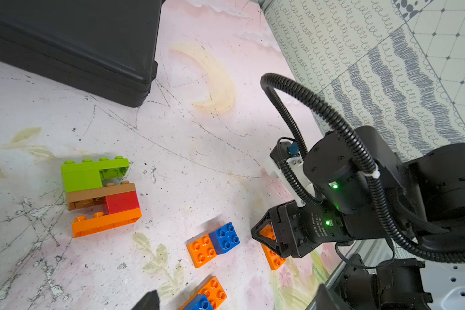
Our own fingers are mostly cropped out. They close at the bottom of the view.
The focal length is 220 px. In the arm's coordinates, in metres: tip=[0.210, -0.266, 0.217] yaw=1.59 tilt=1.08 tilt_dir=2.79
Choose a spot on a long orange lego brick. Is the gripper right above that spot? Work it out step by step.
Long orange lego brick: pixel (85, 227)
Going straight down, the gripper lands at: (134, 306)
Offset right in the picture ≈ -0.066 m
Offset up in the picture ≈ 0.064 m
Picture right, in the arm's axes = (cos(yaw), sin(yaw)) = (cos(1.59), sin(1.59)) = (-0.019, 1.000)
Picture up, in the arm's axes = (-sin(yaw), cos(yaw)) = (-1.000, -0.019)
Move = offset right * picture right + offset up * picture up = -0.066 * (-0.019, 1.000) + 0.064 * (-1.000, -0.019) = (-0.063, -0.067) m
Goal = tip + move = (0.210, -0.266) + (-0.063, -0.067) = (0.147, -0.333) m
Length of the move = sqrt((-0.063)^2 + (-0.067)^2) = 0.092 m
Lined up (within 0.02 m)? 0.092 >= 0.02, so no
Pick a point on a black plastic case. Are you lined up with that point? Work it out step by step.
Black plastic case: pixel (79, 36)
Going straight down, the gripper lands at: (134, 306)
Offset right in the picture ≈ -0.125 m
Offset up in the picture ≈ 0.243 m
Picture right, in the arm's axes = (cos(yaw), sin(yaw)) = (cos(1.59), sin(1.59)) = (-0.019, 1.000)
Picture up, in the arm's axes = (-sin(yaw), cos(yaw)) = (-1.000, -0.019)
Move = offset right * picture right + offset up * picture up = -0.125 * (-0.019, 1.000) + 0.243 * (-1.000, -0.019) = (-0.241, -0.130) m
Goal = tip + move = (0.210, -0.266) + (-0.241, -0.130) = (-0.031, -0.396) m
Length of the move = sqrt((-0.241)^2 + (-0.130)^2) = 0.274 m
Lined up (within 0.02 m)? 0.274 >= 0.02, so no
